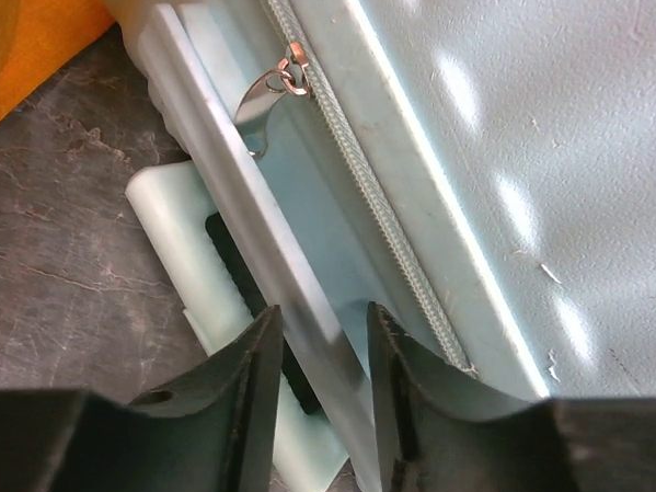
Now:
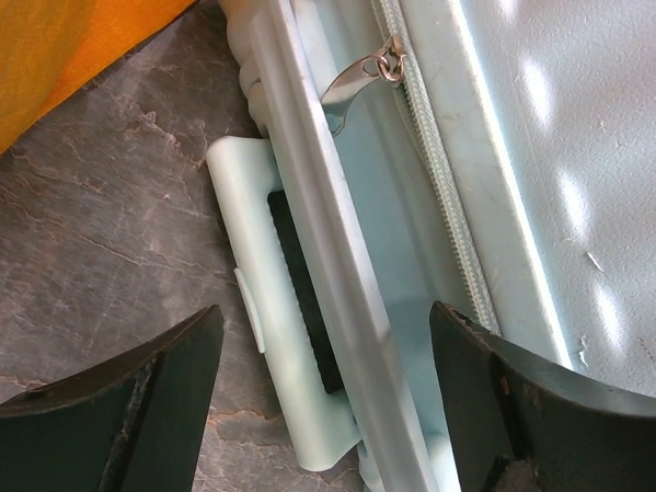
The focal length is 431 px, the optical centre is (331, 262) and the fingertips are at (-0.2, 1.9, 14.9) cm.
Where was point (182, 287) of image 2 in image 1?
[146, 309]
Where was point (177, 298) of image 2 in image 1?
[142, 321]
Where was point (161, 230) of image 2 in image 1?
[117, 252]
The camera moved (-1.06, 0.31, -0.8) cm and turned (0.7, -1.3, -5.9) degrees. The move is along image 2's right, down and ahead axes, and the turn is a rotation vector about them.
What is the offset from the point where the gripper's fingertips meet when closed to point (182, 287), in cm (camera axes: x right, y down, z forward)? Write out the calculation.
Match in image 1: (146, 309)
Lens distortion: small
Corrected for the turn = (146, 309) rotated by (-0.7, 1.3, 5.9) degrees = (153, 295)
Shift in x = 153 - 182 = -29 px
Pixels from centre = 153 - 331 = -178 px
Depth = (focal length · move right - pixels from centre · move ahead) / shift = (431 · (-1.06) - (-178) · (-0.8)) / (-29) = (-456.86 - 142.4) / (-29) = -599.26 / (-29) = 20.7 cm
Right of the camera = (x - centre x) · depth / focal length = (182 - 331) · 20.7 / 431 = -7.2 cm
Down from the camera = (y - centre y) · depth / focal length = (287 - 262) · 20.7 / 431 = 1.2 cm
Offset = (right, down, depth) - fingertips = (-7.2, 1.2, 20.7) - (-0.2, 1.9, 14.9) = (-7.0, -0.7, 5.8) cm
Would the fingertips close on that exact spot? no
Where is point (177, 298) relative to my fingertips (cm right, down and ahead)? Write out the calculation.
Match in image 1: (142, 321)
Lens distortion: small
Corrected for the turn = (142, 321) rotated by (-0.7, 1.3, 5.9) degrees = (148, 307)
Shift in x = 148 - 177 = -29 px
Pixels from centre = 148 - 331 = -183 px
Depth = (focal length · move right - pixels from centre · move ahead) / shift = (431 · (-1.06) - (-183) · (-0.8)) / (-29) = (-456.86 - 146.4) / (-29) = -603.26 / (-29) = 20.8 cm
Right of the camera = (x - centre x) · depth / focal length = (177 - 331) · 20.8 / 431 = -7.4 cm
Down from the camera = (y - centre y) · depth / focal length = (298 - 262) · 20.8 / 431 = 1.7 cm
Offset = (right, down, depth) - fingertips = (-7.4, 1.7, 20.8) - (-0.2, 1.9, 14.9) = (-7.2, -0.2, 5.9) cm
Would the fingertips close on that exact spot? no
